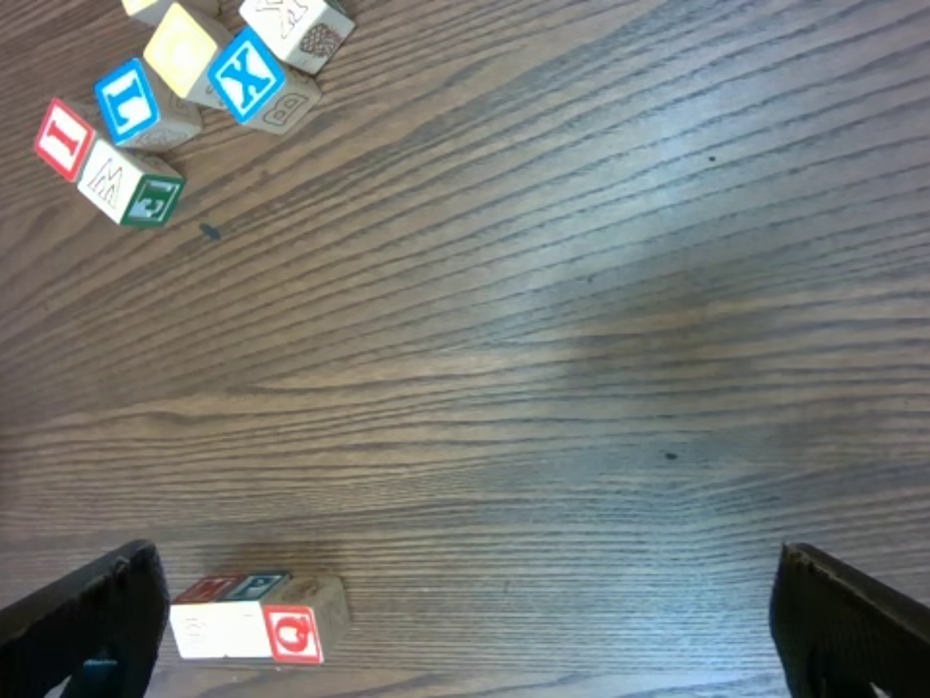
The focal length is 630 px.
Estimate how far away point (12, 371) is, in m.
0.38
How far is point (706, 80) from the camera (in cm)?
24.0
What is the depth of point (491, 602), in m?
0.30
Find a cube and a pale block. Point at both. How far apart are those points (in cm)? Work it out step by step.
Cube: at (266, 90), depth ~ 26.4 cm
Pale block: at (188, 41), depth ~ 27.1 cm
Offset in the image plane ~ 4.4 cm
Depth offset = 27.1 - 26.4 = 0.7 cm
Distance = sqrt(offset in the image plane**2 + depth offset**2) = sqrt(4.4**2 + 0.7**2) = 4.5 cm
